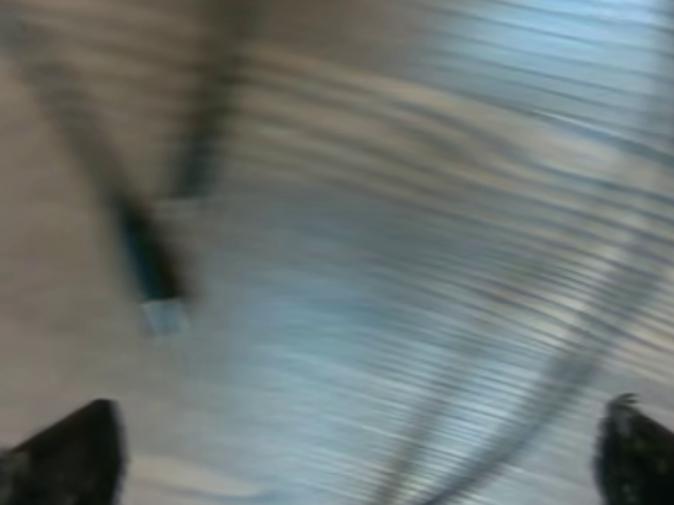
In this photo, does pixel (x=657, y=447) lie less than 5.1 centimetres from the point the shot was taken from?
no
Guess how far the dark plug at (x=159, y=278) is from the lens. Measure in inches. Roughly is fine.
In this image, the depth of the dark plug at (x=159, y=278) is roughly 8 inches.
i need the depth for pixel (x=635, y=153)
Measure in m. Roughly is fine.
Along the camera's viewing axis, pixel (x=635, y=153) is 0.16 metres out.
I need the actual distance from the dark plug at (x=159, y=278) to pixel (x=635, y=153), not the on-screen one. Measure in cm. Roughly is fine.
The direct distance between the dark plug at (x=159, y=278) and pixel (x=635, y=153) works out to 15 centimetres.
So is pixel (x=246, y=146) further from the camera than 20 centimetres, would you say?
no
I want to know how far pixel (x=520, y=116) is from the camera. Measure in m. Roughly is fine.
The camera sees pixel (x=520, y=116) at a depth of 0.16 metres.
